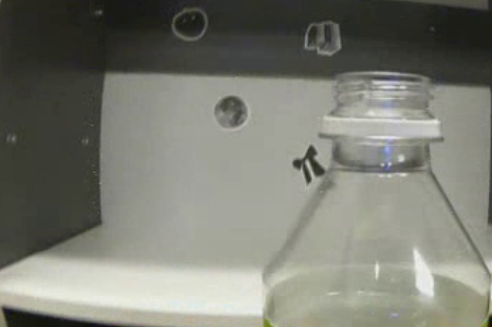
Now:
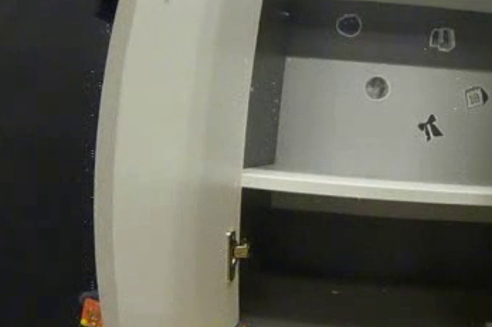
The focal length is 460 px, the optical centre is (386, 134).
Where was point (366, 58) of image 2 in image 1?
[216, 70]
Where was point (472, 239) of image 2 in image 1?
hidden
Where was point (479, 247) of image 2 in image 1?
hidden
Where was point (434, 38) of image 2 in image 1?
[311, 38]
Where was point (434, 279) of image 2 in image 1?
out of view
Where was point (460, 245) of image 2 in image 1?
hidden
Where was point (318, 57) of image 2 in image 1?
[149, 71]
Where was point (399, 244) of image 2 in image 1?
out of view
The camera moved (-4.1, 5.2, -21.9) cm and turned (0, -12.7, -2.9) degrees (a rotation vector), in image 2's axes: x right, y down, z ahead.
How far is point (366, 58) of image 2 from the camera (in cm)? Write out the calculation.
Match in image 1: (216, 70)
Lens distortion: too large to triangulate
Estimated depth ≈ 72.5 cm
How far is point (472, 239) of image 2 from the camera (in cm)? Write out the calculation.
Match in image 1: hidden, so can't triangulate
Estimated depth ≈ 70.3 cm
